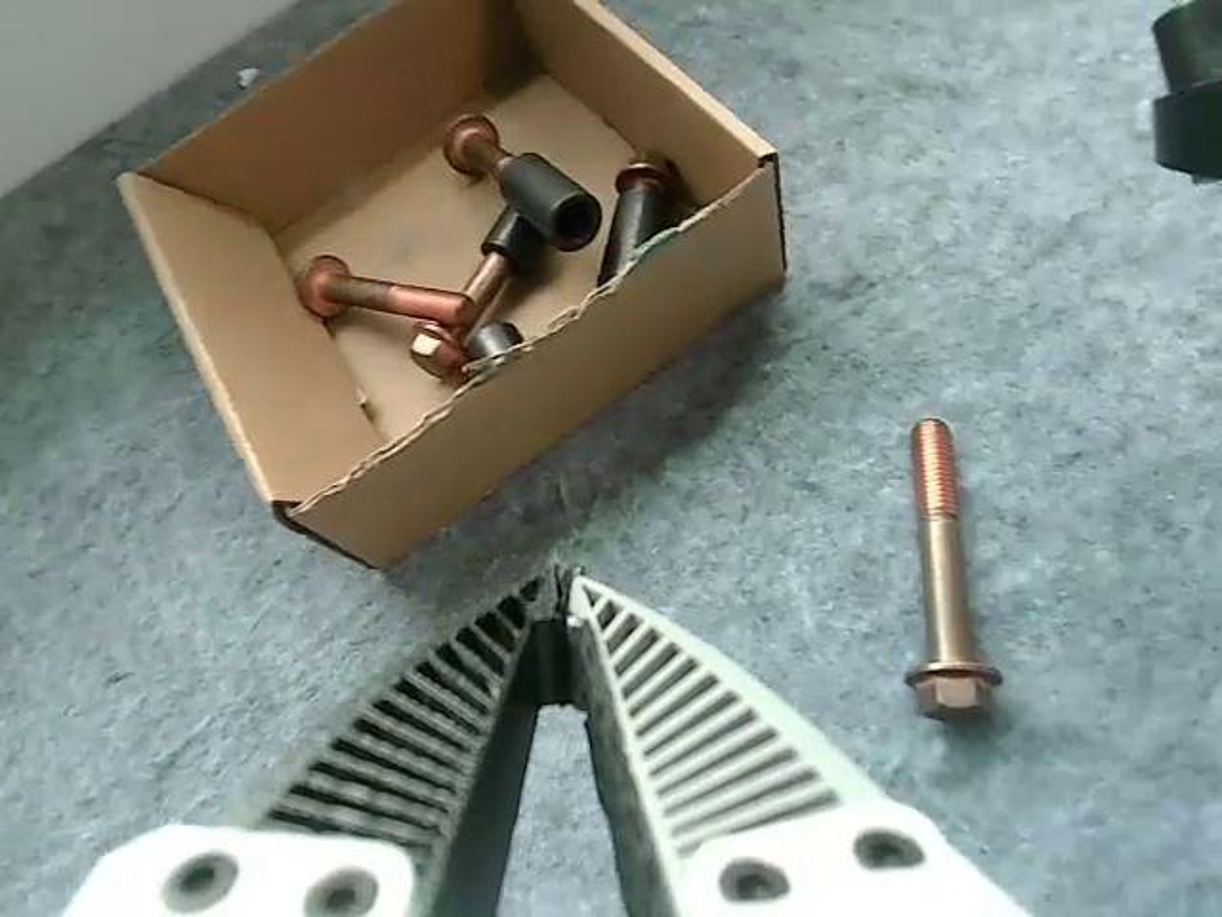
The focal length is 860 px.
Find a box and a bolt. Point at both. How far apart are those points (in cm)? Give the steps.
Box: pixel (210, 325), depth ≈ 24.3 cm
Bolt: pixel (934, 566), depth ≈ 20.4 cm
Difference in the image plane ≈ 19.9 cm
Depth difference = 24.3 − 20.4 = 3.9 cm
Distance = √(difference in the image plane² + depth difference²) = √(19.9² + 3.9²) = 20.3 cm
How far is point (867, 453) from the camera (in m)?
0.229
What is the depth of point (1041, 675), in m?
0.196
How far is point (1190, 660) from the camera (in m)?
0.190
